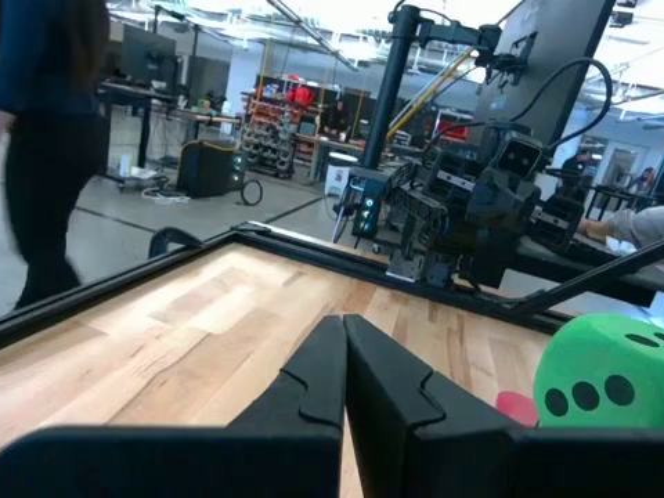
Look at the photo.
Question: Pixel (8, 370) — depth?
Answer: About 0.348 m.

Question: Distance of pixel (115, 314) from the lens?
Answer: About 0.472 m.

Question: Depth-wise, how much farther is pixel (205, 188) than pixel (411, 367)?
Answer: About 4.695 m.

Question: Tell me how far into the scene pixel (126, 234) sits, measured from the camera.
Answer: About 3.237 m.

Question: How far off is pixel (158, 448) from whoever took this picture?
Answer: About 0.033 m.

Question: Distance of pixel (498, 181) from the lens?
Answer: About 0.556 m.

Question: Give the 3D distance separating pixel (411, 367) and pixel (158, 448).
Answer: About 0.051 m.

